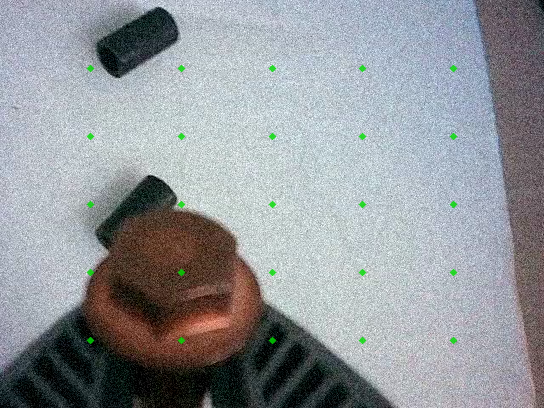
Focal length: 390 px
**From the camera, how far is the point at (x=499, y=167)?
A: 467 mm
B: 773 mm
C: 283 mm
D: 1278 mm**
C

